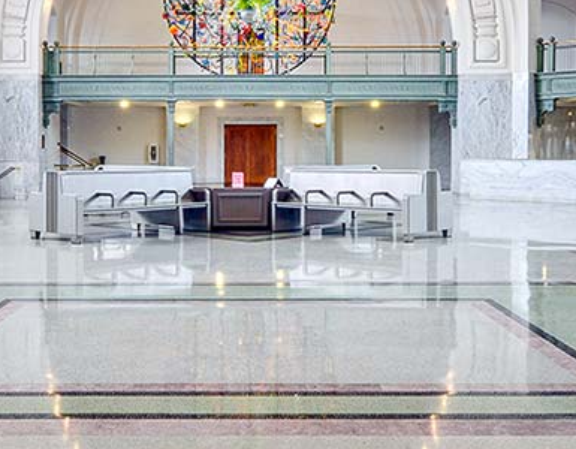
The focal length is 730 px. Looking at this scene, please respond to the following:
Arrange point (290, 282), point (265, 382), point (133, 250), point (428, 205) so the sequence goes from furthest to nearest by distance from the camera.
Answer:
point (428, 205) > point (133, 250) > point (290, 282) > point (265, 382)

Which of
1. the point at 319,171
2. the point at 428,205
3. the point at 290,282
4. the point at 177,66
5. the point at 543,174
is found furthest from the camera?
the point at 177,66

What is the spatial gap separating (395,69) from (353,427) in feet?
75.6

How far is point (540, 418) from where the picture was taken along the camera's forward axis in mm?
3199

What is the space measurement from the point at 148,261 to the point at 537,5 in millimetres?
17599

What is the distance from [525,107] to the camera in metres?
21.1

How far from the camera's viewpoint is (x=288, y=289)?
6.18 metres

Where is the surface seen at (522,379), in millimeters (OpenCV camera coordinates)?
(1164, 765, 3744)

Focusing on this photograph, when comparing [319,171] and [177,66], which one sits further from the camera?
[177,66]

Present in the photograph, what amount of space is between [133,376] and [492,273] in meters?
4.53

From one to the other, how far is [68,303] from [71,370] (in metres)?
1.87

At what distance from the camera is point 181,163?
84.4 feet

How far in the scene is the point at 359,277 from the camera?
6.89 metres

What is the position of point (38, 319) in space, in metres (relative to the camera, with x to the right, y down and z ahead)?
(-1.72, 0.65, 4.94)

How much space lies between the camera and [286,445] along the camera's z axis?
2.85 metres

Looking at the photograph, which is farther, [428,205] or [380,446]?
[428,205]

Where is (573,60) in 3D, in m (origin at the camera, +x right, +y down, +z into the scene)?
(9.62, -5.55, 24.83)

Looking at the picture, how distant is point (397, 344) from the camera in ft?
14.4

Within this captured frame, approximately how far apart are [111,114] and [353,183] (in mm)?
15678

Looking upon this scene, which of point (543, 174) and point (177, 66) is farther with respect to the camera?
point (177, 66)

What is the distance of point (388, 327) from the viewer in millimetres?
4861

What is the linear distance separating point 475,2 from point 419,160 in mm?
6751

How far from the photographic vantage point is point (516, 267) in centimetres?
767
